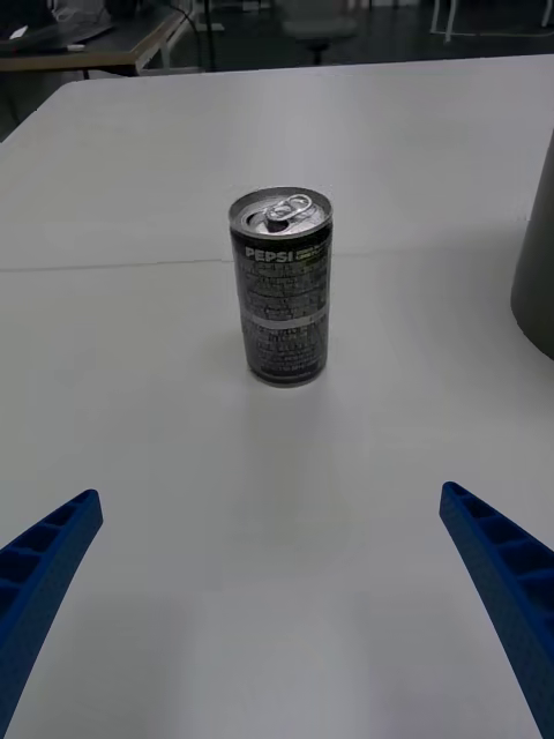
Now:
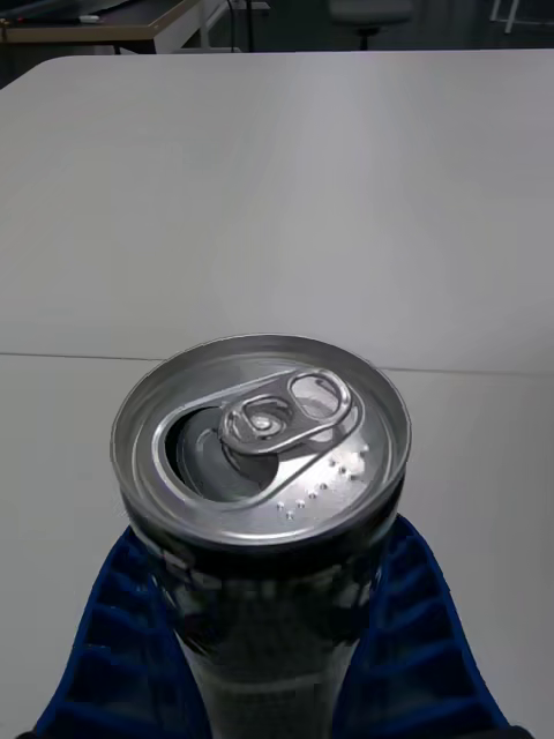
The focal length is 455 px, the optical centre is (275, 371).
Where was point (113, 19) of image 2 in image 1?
[97, 46]
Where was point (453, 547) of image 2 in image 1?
[398, 324]
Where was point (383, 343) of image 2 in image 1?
[354, 245]
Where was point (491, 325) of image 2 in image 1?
[418, 231]
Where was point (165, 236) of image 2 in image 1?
[200, 199]
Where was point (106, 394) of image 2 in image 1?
[190, 280]
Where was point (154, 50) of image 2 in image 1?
[136, 72]
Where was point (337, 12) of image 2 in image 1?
[291, 29]
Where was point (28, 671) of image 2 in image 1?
[189, 384]
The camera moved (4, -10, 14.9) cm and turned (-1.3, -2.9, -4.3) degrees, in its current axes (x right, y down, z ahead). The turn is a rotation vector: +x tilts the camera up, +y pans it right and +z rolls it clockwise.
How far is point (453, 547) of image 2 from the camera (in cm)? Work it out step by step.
Match in image 1: (398, 324)
Lens distortion: small
Without the rotation = (398, 324) rotated by (1.3, 2.9, 4.3) degrees = (427, 323)
Parallax in y = 323 - 547 = -224 px
Pixels from centre = 323 - 371 = -48 px
Depth = (focal length × move down - pixels from centre × move ahead) / parallax = (455 × (-10) - (-48) × 14.9) / (-224) = (-4550 - (-715.2)) / (-224) = -3834.8 / (-224) = 17.1 cm
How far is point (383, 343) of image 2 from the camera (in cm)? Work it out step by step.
Match in image 1: (354, 245)
Lens distortion: small
Without the rotation = (354, 245) rotated by (1.3, 2.9, 4.3) degrees = (388, 240)
Parallax in y = 240 - 343 = -103 px
Pixels from centre = 240 - 371 = -131 px
Depth = (focal length × move down - pixels from centre × move ahead) / parallax = (455 × (-10) - (-131) × 14.9) / (-103) = (-4550 - (-1951.9)) / (-103) = -2598.1 / (-103) = 25.2 cm
